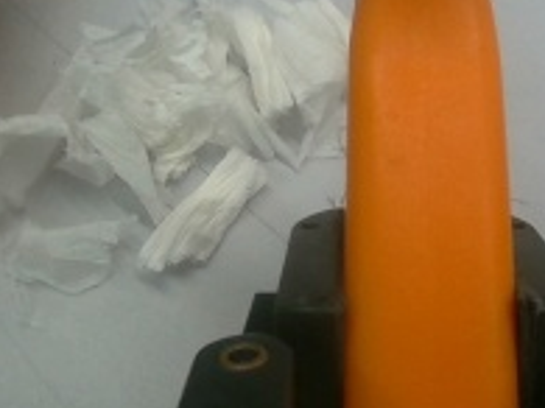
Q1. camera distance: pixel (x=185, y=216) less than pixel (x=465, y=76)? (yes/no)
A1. no

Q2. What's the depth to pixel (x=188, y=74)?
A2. roughly 244 millimeters

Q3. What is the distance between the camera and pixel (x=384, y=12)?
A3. roughly 94 millimeters

